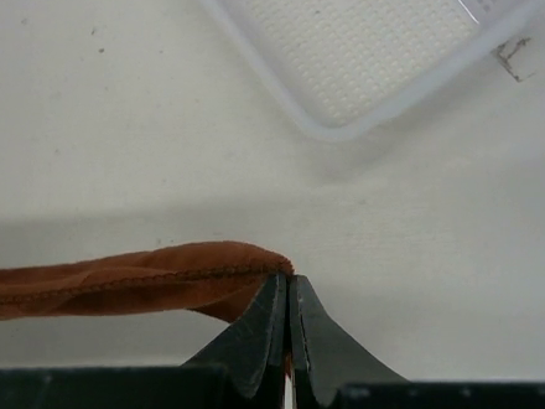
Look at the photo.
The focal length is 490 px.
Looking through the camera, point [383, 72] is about 51 cm away.
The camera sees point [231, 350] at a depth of 9 cm.
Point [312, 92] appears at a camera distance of 52 cm.
